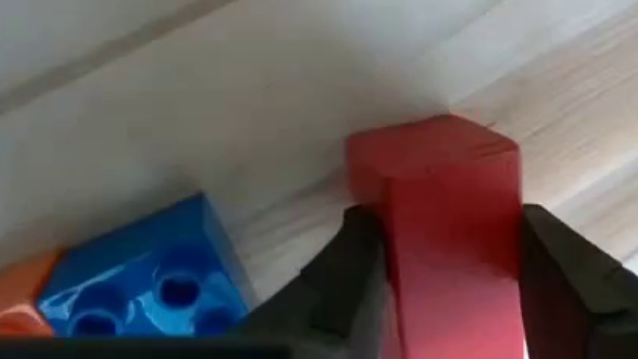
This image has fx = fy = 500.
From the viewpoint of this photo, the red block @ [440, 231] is nine centimetres away.
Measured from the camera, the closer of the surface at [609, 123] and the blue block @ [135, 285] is the blue block @ [135, 285].
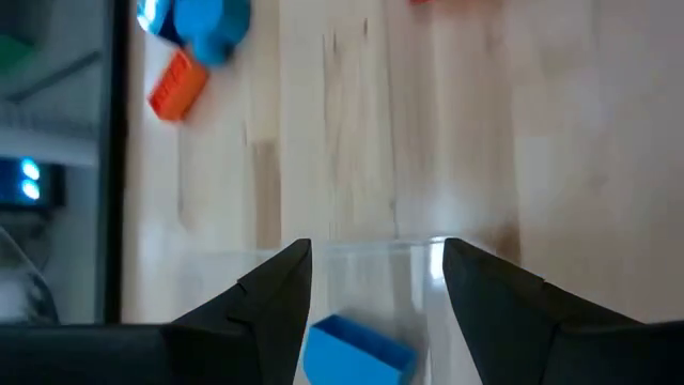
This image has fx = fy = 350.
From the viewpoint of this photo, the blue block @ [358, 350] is twenty centimetres away.
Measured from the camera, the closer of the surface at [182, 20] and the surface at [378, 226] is the surface at [378, 226].
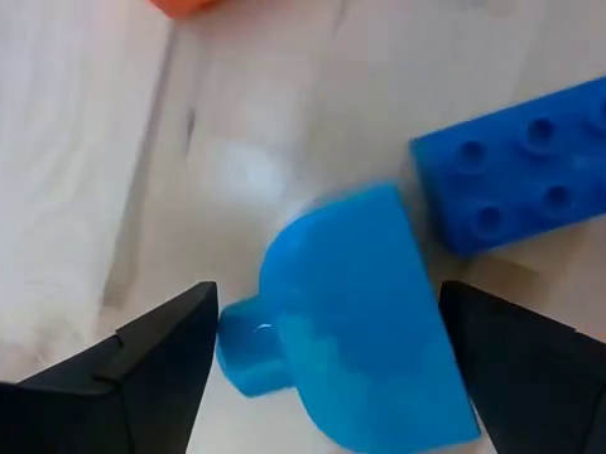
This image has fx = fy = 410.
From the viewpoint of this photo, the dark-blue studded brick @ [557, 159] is ten centimetres away.
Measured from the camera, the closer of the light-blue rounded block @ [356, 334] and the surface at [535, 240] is the light-blue rounded block @ [356, 334].
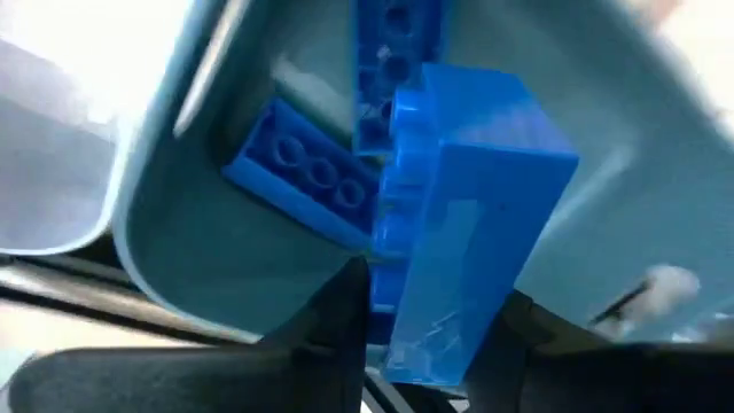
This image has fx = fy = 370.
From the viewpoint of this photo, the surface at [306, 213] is fifteen centimetres away.
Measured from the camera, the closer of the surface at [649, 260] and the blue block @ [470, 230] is the blue block @ [470, 230].
